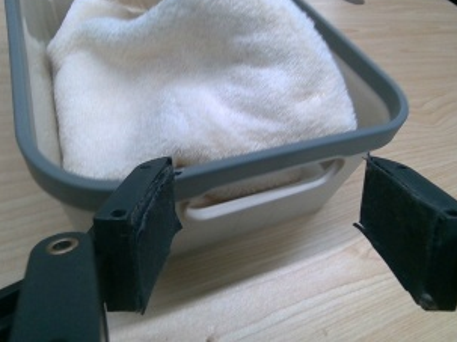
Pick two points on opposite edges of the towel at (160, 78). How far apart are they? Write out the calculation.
Actual size ≈ 16.3 cm
Endpoints: (54, 93), (330, 55)
Size in pixels = sqrt((330 - 54)^2 + (93 - 55)^2) = 279 px
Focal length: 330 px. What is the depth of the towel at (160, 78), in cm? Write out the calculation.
Depth = focal length * actual size / size in pixels = 330 * 16.3 / 279 = 19.3 cm
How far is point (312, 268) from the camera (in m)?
0.20
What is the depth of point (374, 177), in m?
0.10
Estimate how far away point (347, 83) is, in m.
0.22
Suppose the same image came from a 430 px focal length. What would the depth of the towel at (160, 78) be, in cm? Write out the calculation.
Depth = focal length * actual size / size in pixels = 430 * 16.3 / 279 = 25.1 cm
